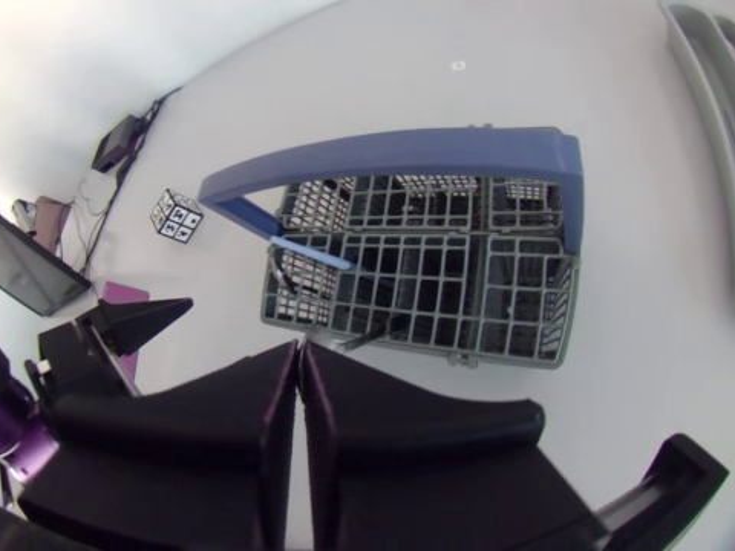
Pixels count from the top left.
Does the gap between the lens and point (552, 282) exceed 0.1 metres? Yes.
